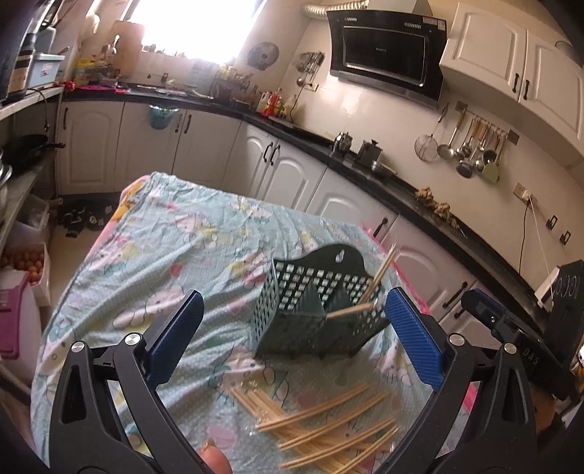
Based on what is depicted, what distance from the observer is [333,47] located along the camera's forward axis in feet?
4.11

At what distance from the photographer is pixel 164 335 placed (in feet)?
0.23

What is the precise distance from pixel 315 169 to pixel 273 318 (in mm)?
899

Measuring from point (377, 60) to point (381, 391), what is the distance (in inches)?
64.63

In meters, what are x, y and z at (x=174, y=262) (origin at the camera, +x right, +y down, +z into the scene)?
(-0.195, 0.050, 0.337)

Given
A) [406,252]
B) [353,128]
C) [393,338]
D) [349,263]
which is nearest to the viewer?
[349,263]

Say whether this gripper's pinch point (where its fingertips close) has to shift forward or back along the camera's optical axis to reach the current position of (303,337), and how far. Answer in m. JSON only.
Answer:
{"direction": "forward", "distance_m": 0.133}

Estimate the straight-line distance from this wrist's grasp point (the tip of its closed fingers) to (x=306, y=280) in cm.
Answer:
17.6

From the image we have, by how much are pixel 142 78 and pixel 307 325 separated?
1941 millimetres

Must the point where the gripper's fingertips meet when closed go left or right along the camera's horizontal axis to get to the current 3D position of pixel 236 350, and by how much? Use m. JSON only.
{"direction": "left", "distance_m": 0.073}

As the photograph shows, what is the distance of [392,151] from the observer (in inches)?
49.33

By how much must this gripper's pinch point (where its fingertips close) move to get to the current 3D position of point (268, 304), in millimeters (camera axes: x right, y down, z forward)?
(-28, 50, 124)

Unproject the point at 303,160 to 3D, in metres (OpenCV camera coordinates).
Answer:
(0.059, -0.352, 1.070)

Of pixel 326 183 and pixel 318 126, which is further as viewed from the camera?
pixel 318 126

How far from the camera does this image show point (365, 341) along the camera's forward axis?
12.09 inches

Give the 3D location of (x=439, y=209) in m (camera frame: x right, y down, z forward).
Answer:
(0.739, -0.117, 0.947)

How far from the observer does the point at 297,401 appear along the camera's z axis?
230mm

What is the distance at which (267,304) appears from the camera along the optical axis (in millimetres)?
262

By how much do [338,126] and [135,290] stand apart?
5.357ft

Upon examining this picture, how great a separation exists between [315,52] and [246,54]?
620mm

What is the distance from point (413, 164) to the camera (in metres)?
1.17

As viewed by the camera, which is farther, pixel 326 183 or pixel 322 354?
pixel 326 183

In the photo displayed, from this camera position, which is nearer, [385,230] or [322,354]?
[322,354]

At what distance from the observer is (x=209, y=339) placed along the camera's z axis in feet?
0.85

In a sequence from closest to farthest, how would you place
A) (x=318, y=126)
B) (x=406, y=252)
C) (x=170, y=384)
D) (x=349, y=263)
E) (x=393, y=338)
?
(x=170, y=384) < (x=349, y=263) < (x=393, y=338) < (x=406, y=252) < (x=318, y=126)

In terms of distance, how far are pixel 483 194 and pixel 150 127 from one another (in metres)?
1.93

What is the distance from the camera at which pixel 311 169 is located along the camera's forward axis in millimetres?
1042
